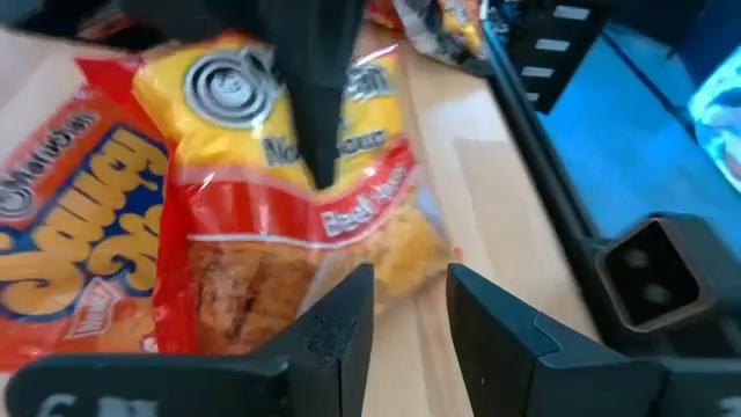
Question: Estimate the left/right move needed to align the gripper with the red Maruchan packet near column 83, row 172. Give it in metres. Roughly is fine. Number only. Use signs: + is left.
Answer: 0.11

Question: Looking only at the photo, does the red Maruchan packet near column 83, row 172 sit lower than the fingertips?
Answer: no

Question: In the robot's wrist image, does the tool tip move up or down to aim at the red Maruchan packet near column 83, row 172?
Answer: up

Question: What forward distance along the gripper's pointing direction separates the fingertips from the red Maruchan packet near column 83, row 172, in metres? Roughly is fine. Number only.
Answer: 0.03

